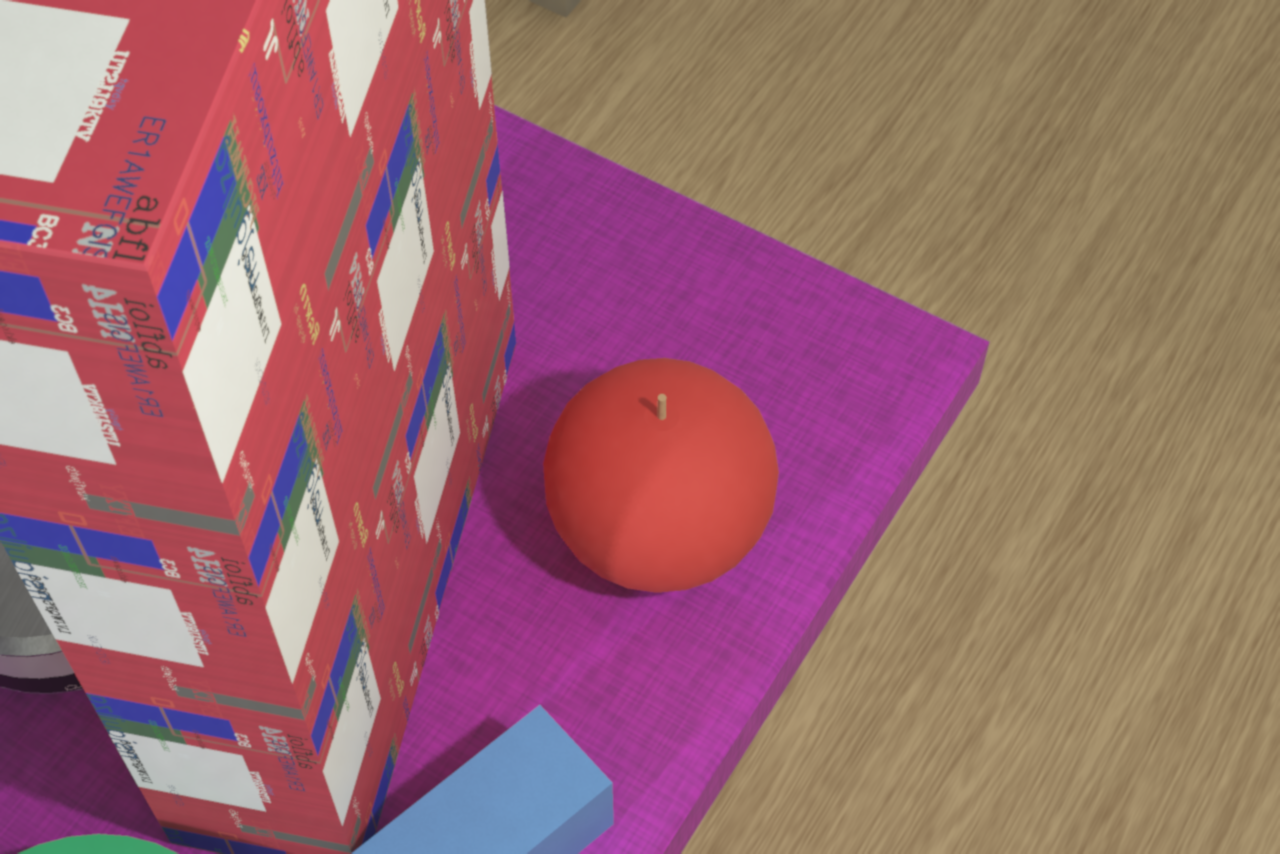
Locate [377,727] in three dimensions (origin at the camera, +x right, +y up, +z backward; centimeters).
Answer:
(-7.5, -8.6, -56.1)

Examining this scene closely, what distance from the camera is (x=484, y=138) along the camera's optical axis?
1.871ft

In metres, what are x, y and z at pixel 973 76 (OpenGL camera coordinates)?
(0.329, 0.346, -1.932)

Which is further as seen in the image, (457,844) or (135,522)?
(457,844)

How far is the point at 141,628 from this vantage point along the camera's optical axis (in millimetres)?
451

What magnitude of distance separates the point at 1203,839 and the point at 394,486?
44.82 inches

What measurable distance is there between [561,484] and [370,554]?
0.090 meters

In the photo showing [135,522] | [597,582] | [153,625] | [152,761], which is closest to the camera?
[135,522]

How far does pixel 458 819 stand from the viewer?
553 millimetres

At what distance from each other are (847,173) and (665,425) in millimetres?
1320

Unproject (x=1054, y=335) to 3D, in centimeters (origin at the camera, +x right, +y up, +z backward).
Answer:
(37.4, 8.2, -176.4)

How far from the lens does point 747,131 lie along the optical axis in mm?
1894

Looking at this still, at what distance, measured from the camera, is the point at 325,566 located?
47.3 cm

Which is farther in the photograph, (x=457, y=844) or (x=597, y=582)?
(x=597, y=582)

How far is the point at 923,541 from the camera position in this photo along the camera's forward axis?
5.411ft

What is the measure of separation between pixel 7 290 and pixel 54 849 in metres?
0.266

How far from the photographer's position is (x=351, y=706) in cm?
52.5

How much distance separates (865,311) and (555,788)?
21.9 cm

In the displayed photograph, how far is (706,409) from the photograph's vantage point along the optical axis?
58.7 centimetres

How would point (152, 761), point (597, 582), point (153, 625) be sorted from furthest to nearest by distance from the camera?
point (597, 582), point (152, 761), point (153, 625)

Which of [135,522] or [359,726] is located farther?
[359,726]

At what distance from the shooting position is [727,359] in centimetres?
67.7

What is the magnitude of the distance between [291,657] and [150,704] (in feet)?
0.184
